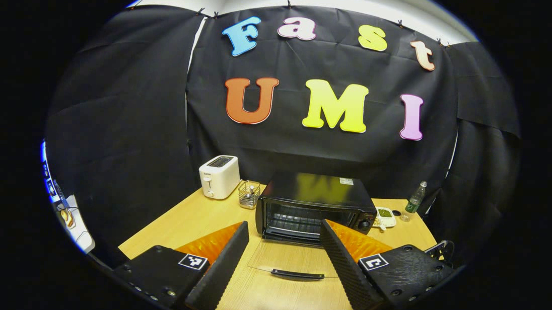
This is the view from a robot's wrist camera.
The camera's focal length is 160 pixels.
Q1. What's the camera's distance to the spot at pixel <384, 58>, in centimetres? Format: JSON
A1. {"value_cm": 58.5}

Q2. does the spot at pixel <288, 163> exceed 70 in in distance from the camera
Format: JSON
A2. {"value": false}

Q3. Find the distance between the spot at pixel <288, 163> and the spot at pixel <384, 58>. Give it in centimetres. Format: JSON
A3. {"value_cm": 90.1}

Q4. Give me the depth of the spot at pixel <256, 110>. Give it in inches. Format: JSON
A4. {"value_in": 32.2}

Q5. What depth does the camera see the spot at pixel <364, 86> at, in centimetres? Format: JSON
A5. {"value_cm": 68.2}

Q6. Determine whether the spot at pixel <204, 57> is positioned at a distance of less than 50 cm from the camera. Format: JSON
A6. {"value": false}

